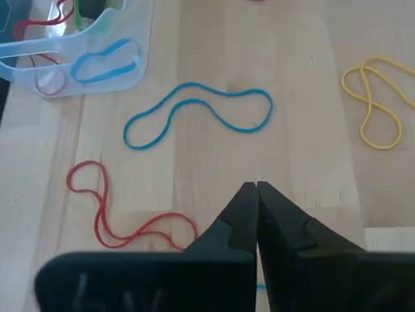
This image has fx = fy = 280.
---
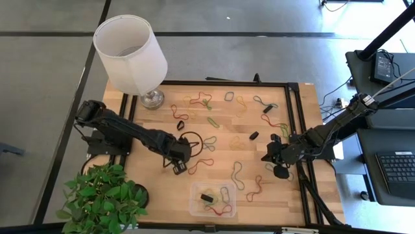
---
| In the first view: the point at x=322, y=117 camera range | 220 mm |
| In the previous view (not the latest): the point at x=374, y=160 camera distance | 201 mm |
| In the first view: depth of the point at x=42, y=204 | 250 mm |
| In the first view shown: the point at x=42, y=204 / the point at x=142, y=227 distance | 95 mm |
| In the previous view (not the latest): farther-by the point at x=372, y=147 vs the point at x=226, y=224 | 132 mm |
